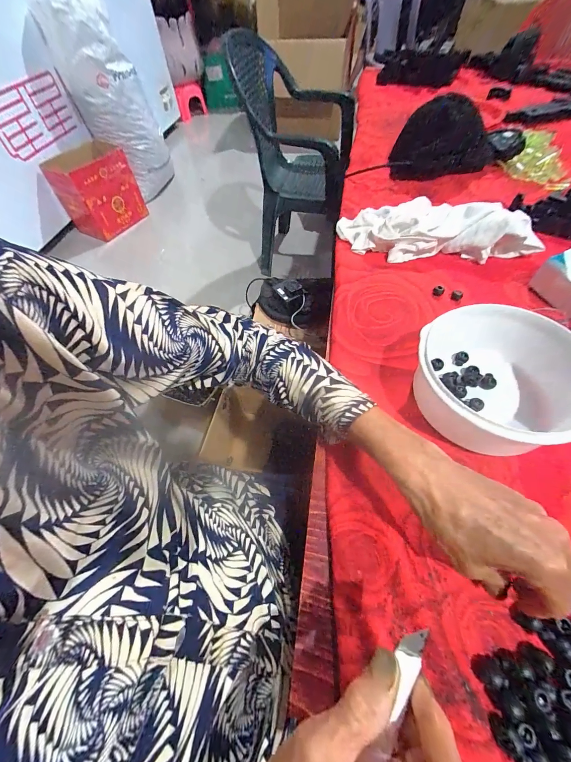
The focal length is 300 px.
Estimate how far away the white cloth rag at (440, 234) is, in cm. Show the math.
Endpoints: (336, 229), (534, 232)
True span ≈ 32.9 cm
Span in pixels = √((534 − 336)² + (232 − 229)²) = 198 px
Distance from the camera = focal length × true span / span in pixels = 300 × 32.9 / 198 = 49.8 cm
